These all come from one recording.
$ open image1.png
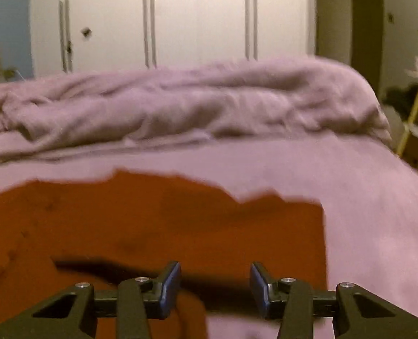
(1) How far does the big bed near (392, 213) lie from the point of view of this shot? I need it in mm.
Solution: 294
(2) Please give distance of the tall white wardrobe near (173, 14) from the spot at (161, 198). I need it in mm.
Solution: 2063
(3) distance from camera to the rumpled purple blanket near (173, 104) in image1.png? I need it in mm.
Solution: 577
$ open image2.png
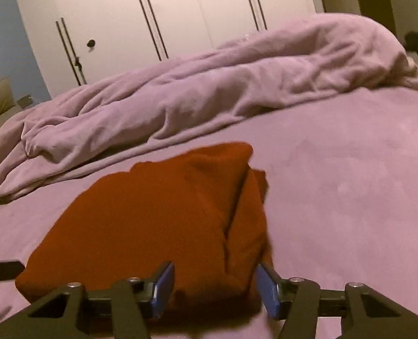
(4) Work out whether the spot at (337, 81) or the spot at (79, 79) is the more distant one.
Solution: spot at (79, 79)
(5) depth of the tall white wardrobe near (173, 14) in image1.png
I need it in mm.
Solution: 1922
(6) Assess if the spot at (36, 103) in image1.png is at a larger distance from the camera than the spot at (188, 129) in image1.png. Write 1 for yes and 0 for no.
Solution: 1
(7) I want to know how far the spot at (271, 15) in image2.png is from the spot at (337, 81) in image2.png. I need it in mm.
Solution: 1648
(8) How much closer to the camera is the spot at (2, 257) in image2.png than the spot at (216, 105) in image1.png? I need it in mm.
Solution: 215
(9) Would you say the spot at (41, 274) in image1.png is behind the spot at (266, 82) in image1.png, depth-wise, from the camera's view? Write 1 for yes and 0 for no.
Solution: 0
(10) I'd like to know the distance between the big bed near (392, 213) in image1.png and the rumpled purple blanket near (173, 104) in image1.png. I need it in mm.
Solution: 469
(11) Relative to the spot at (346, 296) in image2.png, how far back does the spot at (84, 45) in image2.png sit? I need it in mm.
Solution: 1985
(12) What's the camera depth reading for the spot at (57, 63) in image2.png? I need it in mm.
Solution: 2149
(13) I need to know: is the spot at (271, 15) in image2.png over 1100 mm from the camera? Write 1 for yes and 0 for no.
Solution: 1
